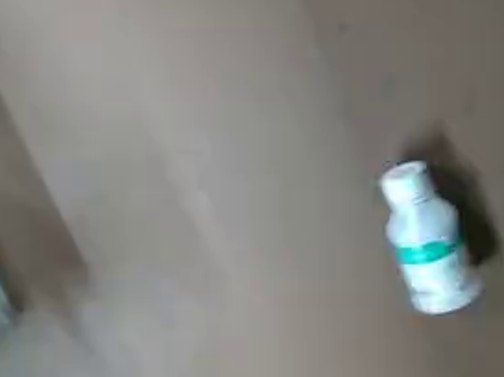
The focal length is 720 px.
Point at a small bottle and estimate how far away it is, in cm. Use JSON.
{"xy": [440, 276], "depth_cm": 47.6}
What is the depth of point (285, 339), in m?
0.563
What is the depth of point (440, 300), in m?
0.481
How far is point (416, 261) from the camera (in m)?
0.476
